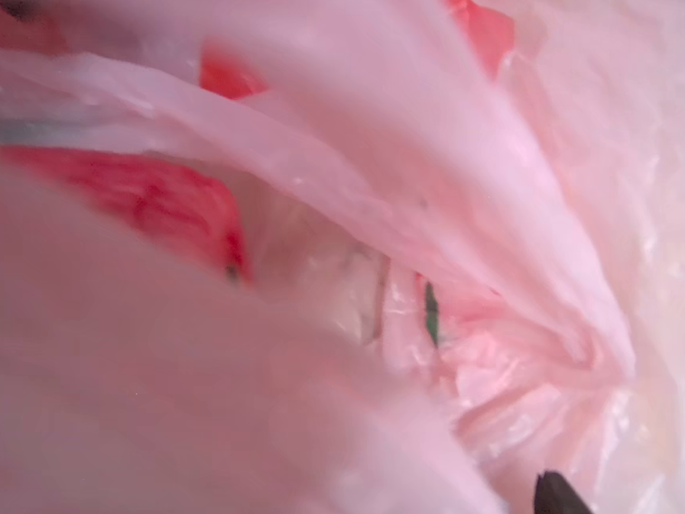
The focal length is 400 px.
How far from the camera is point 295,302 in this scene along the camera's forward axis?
139 millimetres

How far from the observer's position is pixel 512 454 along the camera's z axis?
10.8 centimetres

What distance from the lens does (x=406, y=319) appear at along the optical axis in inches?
4.89

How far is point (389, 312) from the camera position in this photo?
127 millimetres

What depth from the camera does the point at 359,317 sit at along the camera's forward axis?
0.435 ft

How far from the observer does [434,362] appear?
0.12m

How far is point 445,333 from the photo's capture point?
0.396 feet
